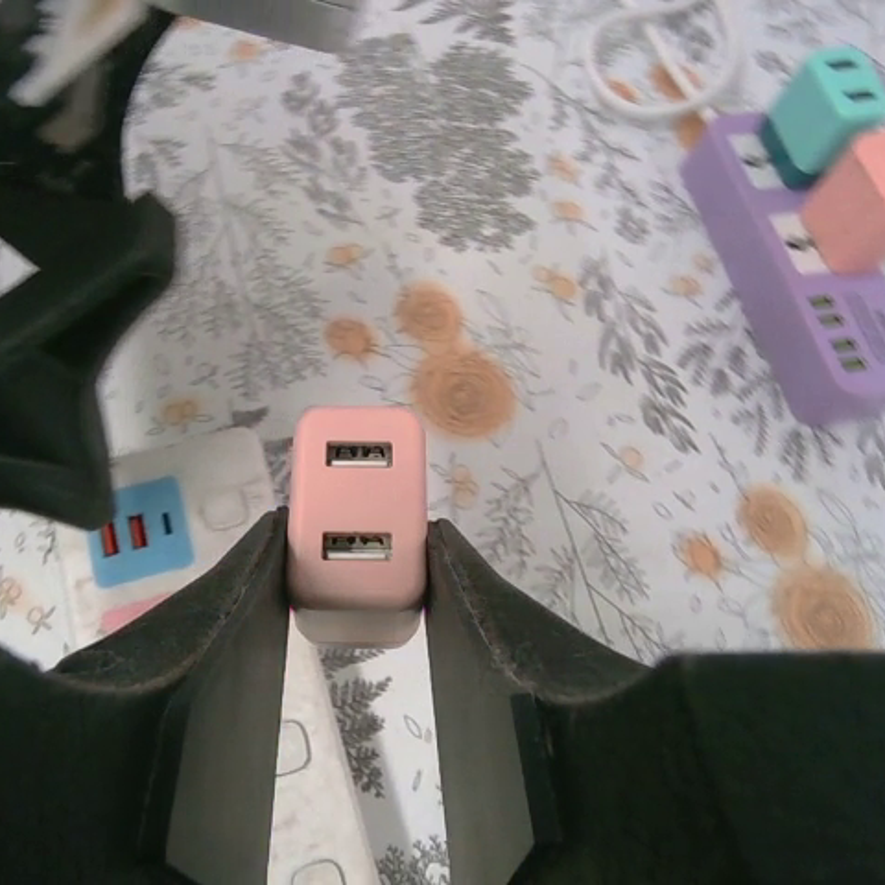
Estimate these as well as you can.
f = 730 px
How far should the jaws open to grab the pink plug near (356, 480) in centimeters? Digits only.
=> 2.5
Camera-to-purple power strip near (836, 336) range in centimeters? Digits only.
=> 31.0
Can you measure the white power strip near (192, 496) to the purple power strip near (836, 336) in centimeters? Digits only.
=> 27.7
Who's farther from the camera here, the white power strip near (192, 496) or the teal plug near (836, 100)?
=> teal plug
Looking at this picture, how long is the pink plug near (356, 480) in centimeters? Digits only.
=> 4.6
